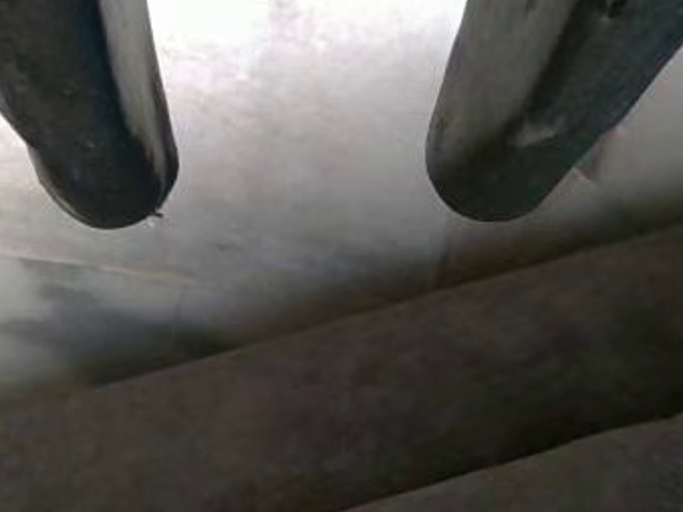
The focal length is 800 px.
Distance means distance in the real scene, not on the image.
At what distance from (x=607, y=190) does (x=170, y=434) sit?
359 millimetres

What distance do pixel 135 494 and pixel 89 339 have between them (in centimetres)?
20.4

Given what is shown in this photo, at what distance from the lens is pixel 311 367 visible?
41.9 centimetres

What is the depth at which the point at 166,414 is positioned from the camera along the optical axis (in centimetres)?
40.5

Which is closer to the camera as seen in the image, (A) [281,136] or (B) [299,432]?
(B) [299,432]

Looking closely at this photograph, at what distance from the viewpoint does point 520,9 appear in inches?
2.92

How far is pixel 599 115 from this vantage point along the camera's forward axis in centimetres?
7.5

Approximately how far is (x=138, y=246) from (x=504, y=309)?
0.23m

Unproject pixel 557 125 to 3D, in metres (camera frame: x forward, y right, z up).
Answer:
(0.078, 0.020, 0.012)

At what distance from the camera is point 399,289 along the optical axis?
576 millimetres

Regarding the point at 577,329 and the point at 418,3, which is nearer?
the point at 577,329

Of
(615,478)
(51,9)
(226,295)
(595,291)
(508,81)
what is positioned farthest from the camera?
(226,295)

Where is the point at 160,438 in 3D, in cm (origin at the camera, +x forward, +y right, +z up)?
(38.9, -8.9, -9.0)

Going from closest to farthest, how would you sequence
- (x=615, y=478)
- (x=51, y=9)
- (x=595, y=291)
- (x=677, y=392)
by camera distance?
(x=51, y=9) < (x=615, y=478) < (x=677, y=392) < (x=595, y=291)

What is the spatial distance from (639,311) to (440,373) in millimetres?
106

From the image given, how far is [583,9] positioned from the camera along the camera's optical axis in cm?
6.4

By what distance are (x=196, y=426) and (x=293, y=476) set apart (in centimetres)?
6.8

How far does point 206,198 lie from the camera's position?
49.7 cm

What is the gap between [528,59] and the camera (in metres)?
0.07

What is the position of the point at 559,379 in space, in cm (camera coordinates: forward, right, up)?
(37.6, 9.9, -5.7)

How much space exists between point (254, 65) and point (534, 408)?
242 millimetres

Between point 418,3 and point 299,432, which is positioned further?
point 418,3

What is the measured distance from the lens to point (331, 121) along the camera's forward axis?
0.49 m
